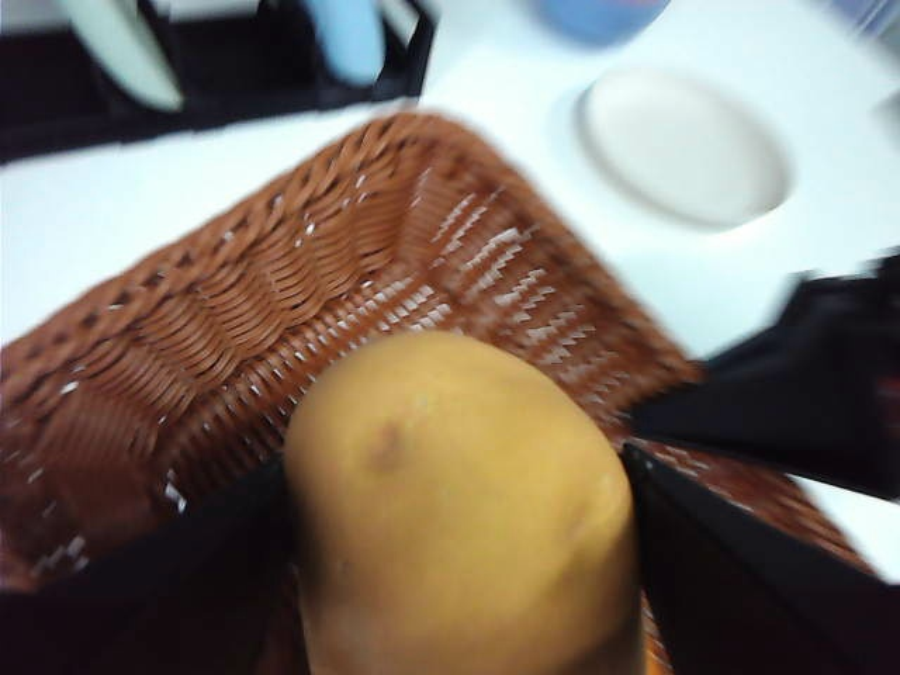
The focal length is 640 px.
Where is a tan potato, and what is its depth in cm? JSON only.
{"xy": [464, 508], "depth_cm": 9.7}
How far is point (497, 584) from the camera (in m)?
0.10
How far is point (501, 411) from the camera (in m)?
0.11
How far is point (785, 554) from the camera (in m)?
0.09
